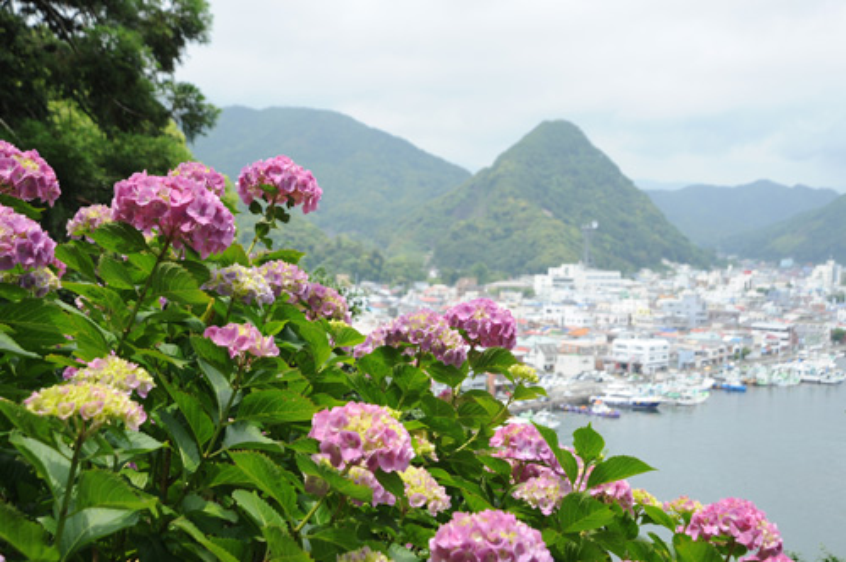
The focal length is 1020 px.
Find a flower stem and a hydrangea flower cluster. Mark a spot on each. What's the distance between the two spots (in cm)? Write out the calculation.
Flower stem: at (70, 486), depth: about 124.0 cm
Hydrangea flower cluster: at (175, 212), depth: about 131.4 cm
Gap across the image: about 35.4 cm
Depth gap = 131.4 - 124.0 = 7.4 cm
Total distance = sqrt(gap across the image^2 + depth gap^2) = sqrt(35.4^2 + 7.4^2) = 36.2 cm
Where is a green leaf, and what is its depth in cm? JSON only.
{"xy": [109, 493], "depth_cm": 124.2}
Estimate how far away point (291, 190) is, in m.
1.41
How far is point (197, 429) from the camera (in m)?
1.28
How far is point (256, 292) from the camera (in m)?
1.33
